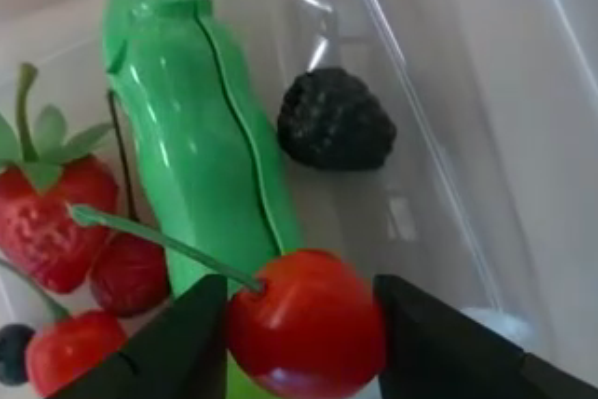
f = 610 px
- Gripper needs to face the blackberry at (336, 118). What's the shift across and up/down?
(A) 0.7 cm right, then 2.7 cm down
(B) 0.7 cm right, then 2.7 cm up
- B
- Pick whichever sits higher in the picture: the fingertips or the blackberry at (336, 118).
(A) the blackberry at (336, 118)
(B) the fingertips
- A
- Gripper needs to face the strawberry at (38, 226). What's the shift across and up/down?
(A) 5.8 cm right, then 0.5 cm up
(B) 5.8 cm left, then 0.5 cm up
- B
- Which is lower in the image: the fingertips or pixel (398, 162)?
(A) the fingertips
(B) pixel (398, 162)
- A
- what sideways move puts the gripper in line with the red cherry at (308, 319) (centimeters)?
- 0.2 cm left
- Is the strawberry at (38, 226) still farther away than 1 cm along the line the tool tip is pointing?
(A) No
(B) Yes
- B
